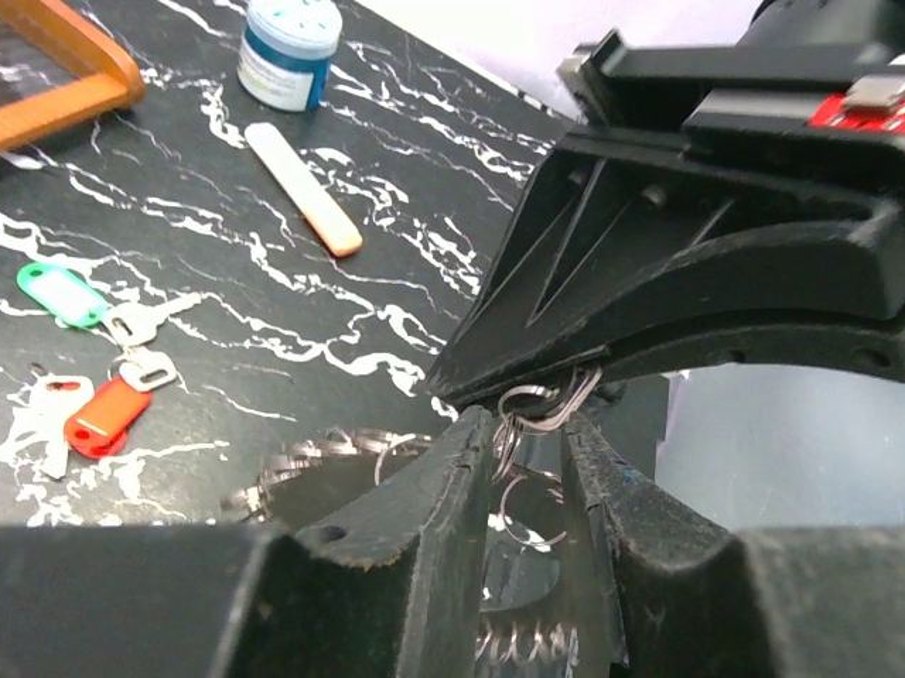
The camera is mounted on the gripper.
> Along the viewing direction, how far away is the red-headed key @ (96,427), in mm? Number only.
298
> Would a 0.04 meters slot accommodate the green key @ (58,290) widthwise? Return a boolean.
True
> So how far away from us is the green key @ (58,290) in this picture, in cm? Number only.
32.7
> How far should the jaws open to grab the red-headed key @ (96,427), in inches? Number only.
0.9
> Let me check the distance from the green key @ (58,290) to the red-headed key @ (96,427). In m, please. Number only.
0.087
